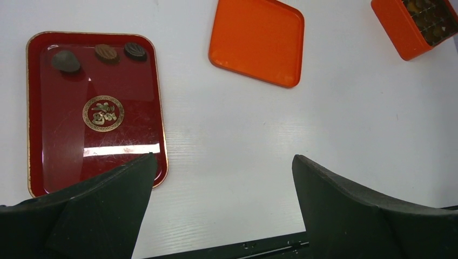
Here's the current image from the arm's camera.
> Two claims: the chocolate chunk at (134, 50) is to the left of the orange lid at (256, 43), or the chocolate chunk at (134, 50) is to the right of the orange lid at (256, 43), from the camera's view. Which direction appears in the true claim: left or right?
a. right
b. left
b
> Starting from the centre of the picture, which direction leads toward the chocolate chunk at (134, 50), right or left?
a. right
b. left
b
